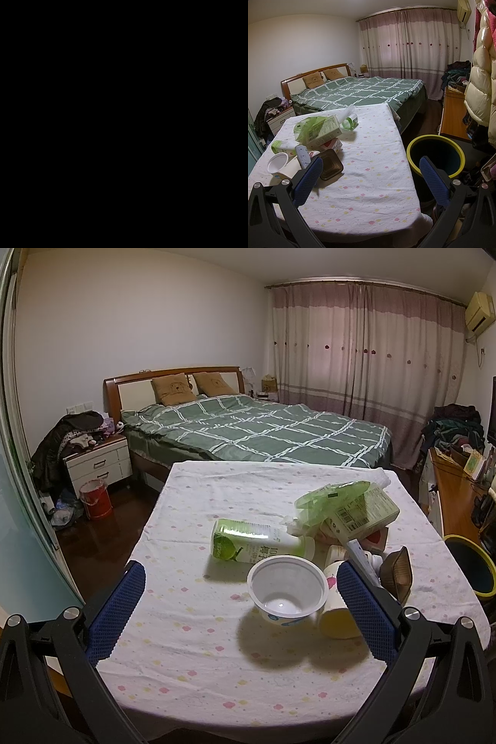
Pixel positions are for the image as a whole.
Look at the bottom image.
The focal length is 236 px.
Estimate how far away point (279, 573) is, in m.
0.291
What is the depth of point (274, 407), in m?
2.367
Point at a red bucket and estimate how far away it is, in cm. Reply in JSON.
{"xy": [97, 499], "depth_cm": 155.4}
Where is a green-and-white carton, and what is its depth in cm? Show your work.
Location: (254, 542)
Endpoints: (211, 537), (314, 553)
Apparent span = √((314 - 211)² + (553 - 537)²) = 104 px
Physical span ≈ 15.0 cm
Distance = focal length · physical span / apparent span = 236 · 15.0 / 104 = 34.0 cm
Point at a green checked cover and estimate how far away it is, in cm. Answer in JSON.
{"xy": [251, 431], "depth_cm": 160.3}
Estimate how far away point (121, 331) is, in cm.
165.9
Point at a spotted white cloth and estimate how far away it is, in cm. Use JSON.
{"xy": [182, 648], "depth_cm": 22.6}
